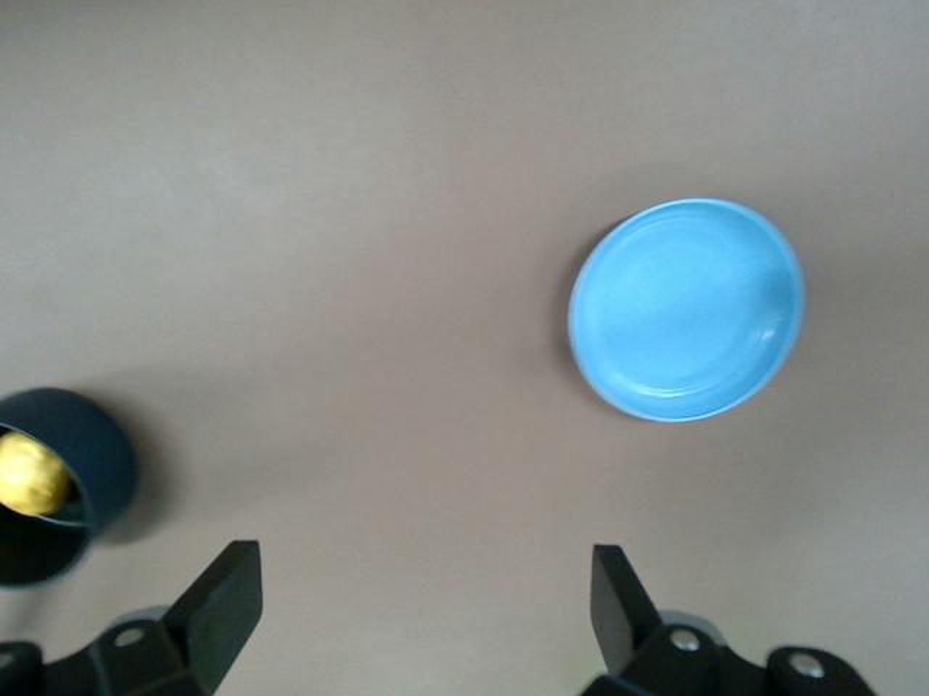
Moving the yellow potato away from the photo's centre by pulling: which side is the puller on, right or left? left
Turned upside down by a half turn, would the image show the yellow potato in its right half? yes
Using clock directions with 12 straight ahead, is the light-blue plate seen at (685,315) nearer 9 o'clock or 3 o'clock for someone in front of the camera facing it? 9 o'clock
